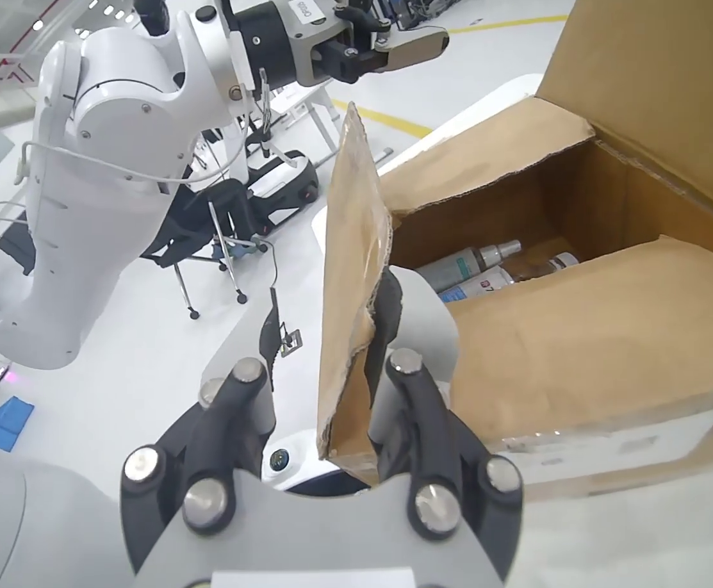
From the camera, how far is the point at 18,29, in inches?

154.1

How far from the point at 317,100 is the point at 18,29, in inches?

250.1

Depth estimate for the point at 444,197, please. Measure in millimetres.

253

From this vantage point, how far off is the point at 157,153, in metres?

0.225

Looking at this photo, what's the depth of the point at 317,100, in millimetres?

1974

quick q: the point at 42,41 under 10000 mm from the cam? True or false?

True.

